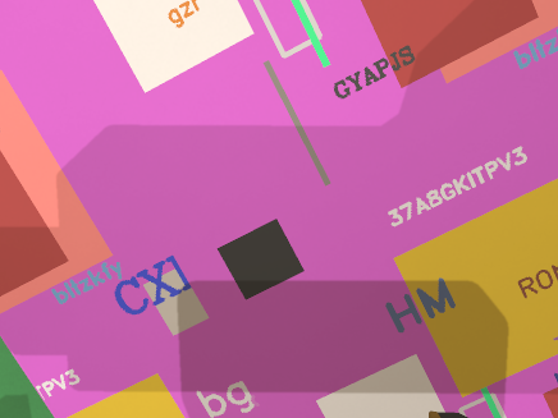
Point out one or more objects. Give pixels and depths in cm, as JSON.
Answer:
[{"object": "book", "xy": [278, 155], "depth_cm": 13.0}]

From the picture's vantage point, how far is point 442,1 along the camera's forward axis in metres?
0.125

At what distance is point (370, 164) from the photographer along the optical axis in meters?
0.132

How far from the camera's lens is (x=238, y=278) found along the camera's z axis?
137 mm

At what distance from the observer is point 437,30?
0.413 ft

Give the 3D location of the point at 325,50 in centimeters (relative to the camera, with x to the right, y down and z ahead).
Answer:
(1.0, -3.6, 12.5)

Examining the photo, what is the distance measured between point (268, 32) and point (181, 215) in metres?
0.047

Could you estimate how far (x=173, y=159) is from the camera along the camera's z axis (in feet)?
0.422

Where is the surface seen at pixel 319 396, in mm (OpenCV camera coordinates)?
(10, 48, 146)

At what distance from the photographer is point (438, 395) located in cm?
14.9

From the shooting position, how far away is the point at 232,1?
12.1cm

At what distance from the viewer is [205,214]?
13.2cm
